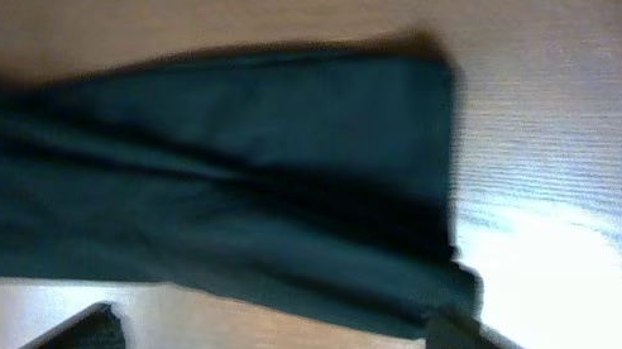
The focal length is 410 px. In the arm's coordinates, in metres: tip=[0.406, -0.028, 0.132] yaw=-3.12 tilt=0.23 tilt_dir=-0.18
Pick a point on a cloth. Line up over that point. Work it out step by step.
Cloth: at (233, 176)
Where the gripper would land: (332, 146)
Gap right in the picture: about -0.056 m
Gap up in the picture: about -0.022 m
Picture right, in the arm's axes = (cos(yaw), sin(yaw)) = (cos(-3.12), sin(-3.12)) = (-1.000, -0.022)
Picture up, in the arm's axes = (-sin(yaw), cos(yaw)) = (0.022, -1.000)
Move = gap right * picture right + gap up * picture up = -0.056 * (-1.000, -0.022) + (-0.022) * (0.022, -1.000) = (0.056, 0.023) m
New position = tip + move = (0.406, -0.028) + (0.056, 0.023) = (0.462, -0.005) m
Distance to move = sqrt(0.056^2 + 0.023^2) = 0.061 m
Lined up already (within 0.02 m)? 0.061 >= 0.02, so no
